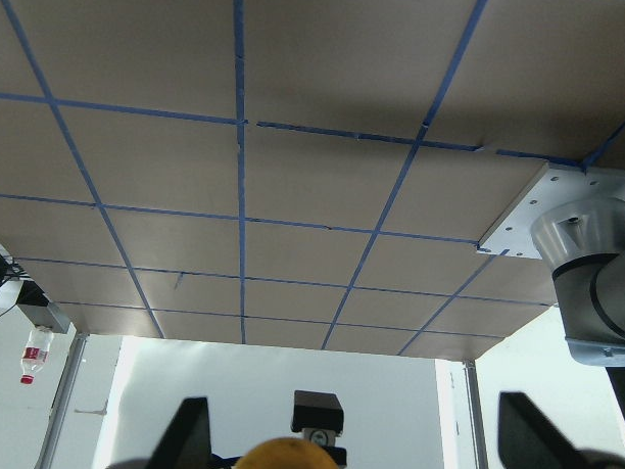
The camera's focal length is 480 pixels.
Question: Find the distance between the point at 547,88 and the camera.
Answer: approximately 556 millimetres

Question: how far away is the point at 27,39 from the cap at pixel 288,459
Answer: approximately 533 millimetres

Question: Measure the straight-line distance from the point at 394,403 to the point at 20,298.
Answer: approximately 1325 millimetres

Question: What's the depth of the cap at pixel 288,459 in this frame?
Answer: approximately 233 millimetres

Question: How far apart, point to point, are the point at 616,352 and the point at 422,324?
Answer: approximately 628 millimetres

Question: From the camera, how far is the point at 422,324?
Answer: approximately 1241 millimetres

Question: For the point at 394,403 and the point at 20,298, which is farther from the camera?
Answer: the point at 394,403

